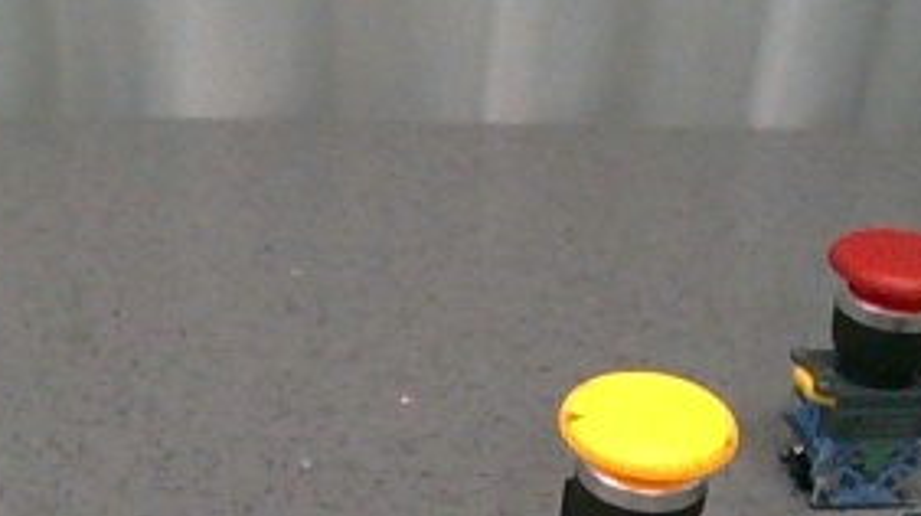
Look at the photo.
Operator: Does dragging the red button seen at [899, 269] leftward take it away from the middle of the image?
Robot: no
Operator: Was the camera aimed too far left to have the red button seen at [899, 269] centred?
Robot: yes
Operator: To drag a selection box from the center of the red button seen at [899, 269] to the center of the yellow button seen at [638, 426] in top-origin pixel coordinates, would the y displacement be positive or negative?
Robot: positive
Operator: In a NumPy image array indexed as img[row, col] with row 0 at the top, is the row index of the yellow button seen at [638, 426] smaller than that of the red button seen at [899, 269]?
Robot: no
